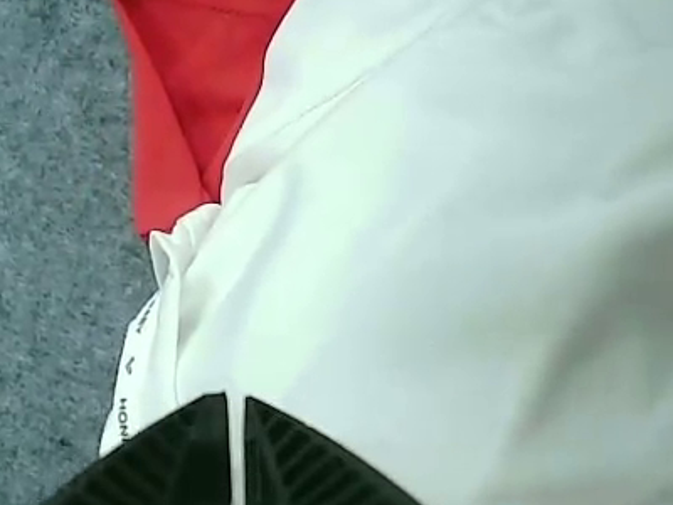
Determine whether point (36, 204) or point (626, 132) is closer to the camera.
point (626, 132)
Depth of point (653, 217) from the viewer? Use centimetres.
approx. 16.3 centimetres
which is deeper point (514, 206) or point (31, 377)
point (31, 377)
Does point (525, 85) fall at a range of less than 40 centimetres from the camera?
yes
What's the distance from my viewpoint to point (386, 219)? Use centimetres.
approx. 17.9 centimetres
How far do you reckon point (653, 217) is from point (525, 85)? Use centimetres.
approx. 4.4 centimetres
